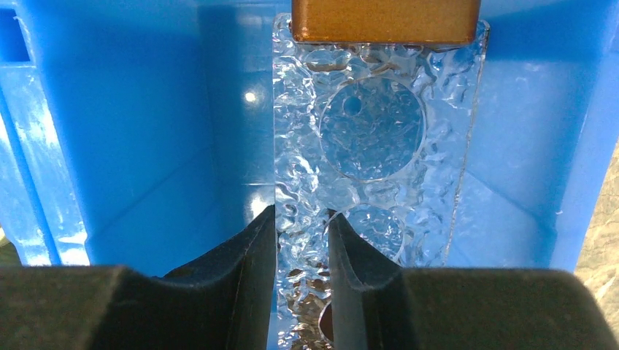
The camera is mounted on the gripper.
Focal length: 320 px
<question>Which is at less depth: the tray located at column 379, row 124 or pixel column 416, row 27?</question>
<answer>That would be pixel column 416, row 27.</answer>
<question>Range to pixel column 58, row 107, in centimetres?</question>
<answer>Close to 7.6 cm.</answer>
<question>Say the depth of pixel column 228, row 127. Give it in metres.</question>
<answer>Looks like 0.188 m.</answer>
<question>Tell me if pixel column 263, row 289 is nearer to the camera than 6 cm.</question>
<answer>nope</answer>
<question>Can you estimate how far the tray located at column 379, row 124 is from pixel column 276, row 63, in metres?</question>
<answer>The distance is about 0.045 m.</answer>
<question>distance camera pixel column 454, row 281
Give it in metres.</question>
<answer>That's 0.032 m.</answer>
